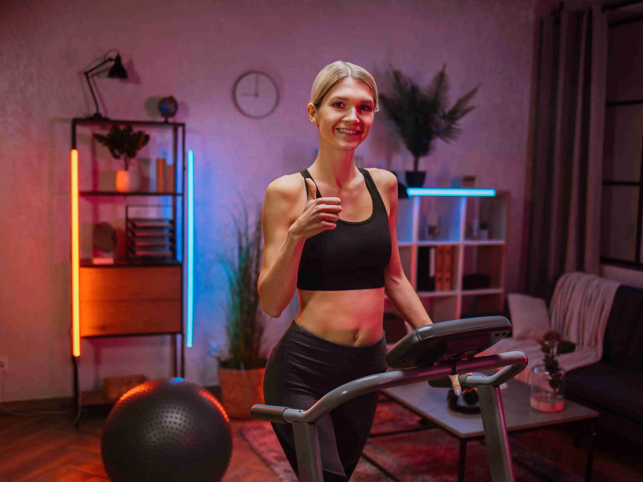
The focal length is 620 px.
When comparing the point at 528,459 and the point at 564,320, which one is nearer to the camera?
the point at 528,459

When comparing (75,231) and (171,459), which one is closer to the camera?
(171,459)

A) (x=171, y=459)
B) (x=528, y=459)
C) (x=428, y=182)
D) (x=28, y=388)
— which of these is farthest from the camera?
(x=428, y=182)

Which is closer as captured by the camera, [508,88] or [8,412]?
[8,412]

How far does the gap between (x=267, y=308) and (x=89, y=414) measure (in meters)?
2.73

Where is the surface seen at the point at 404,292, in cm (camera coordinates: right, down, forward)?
(22, 14, 164)

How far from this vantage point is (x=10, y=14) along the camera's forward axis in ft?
11.8

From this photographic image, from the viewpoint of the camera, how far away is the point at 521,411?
2954mm

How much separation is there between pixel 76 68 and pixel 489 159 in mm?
2970

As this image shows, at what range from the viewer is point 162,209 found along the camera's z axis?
156 inches

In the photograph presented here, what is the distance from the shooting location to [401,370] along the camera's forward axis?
116cm

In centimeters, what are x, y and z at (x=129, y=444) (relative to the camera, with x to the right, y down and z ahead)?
(-71, 75, 227)

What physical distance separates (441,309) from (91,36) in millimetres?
2961

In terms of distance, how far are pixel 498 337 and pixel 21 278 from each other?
3.39 m

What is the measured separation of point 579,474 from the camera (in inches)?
121

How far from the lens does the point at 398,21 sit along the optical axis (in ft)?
14.3

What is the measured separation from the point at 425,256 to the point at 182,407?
236 cm

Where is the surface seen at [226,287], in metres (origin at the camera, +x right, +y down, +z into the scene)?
(-0.63, 0.31, 4.12)

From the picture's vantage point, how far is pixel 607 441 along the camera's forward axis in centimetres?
353

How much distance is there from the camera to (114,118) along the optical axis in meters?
3.80

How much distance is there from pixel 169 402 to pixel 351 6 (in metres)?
2.98

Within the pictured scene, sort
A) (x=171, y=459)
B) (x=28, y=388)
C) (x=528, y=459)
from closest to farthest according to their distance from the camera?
(x=171, y=459) → (x=528, y=459) → (x=28, y=388)

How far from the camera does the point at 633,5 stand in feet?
13.4
